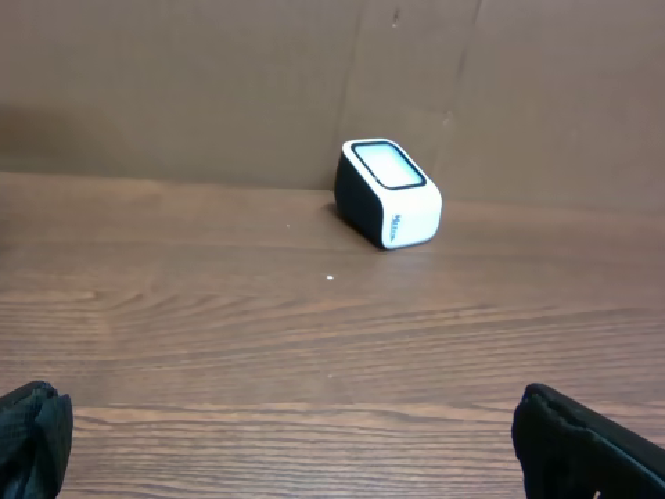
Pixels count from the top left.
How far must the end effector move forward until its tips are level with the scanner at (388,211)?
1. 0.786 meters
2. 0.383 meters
2
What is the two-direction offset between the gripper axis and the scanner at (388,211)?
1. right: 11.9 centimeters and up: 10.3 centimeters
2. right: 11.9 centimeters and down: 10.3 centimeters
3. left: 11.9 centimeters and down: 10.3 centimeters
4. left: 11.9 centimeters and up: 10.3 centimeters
2
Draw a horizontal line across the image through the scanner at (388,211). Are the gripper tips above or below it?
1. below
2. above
1
